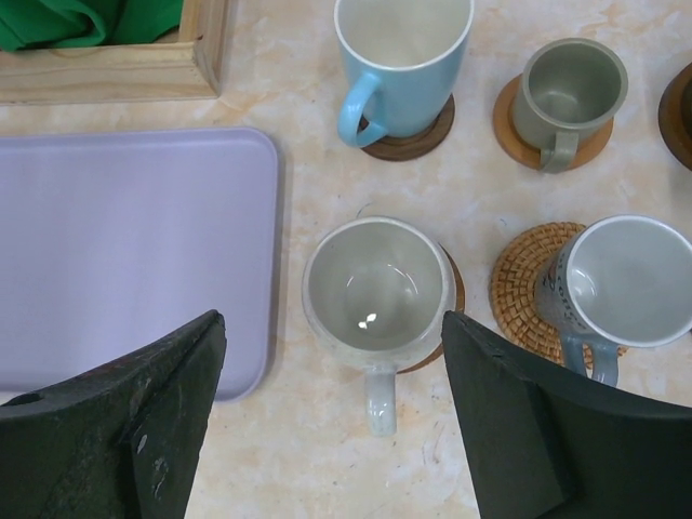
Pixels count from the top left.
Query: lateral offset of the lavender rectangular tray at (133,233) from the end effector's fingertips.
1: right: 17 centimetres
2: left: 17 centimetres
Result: 2
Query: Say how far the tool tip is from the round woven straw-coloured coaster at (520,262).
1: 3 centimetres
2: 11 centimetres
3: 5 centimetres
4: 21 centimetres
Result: 4
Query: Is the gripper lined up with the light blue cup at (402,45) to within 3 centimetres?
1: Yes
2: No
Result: 2
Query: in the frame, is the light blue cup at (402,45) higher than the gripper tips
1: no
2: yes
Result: 2
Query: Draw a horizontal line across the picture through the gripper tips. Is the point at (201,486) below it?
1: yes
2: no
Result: 1
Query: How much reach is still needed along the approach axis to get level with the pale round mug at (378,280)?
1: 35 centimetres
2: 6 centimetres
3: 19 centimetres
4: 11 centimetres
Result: 4
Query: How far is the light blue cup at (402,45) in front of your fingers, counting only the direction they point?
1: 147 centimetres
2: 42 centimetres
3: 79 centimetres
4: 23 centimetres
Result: 4
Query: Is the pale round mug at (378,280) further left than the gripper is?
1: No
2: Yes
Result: 1
